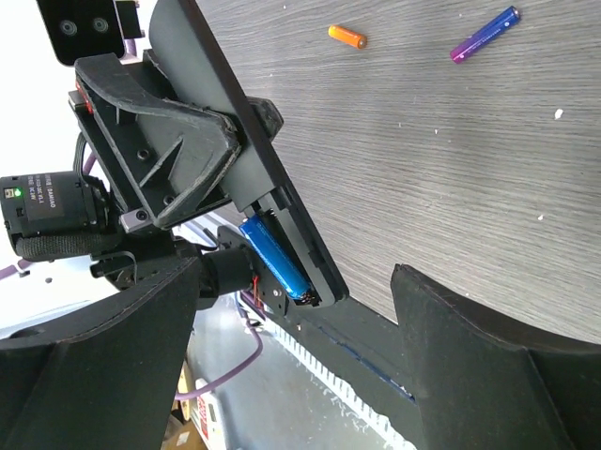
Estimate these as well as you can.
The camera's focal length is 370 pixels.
The spot at (188, 74) is at a depth of 0.16 meters.
Looking through the camera, the spot at (313, 112) is about 0.38 meters away.
In camera coordinates, the spot at (259, 322) has a depth of 0.54 meters.
In this image, the depth of the spot at (213, 128) is roughly 0.14 meters.
A straight line from the spot at (243, 150) to the spot at (313, 112) would be 0.25 meters long.
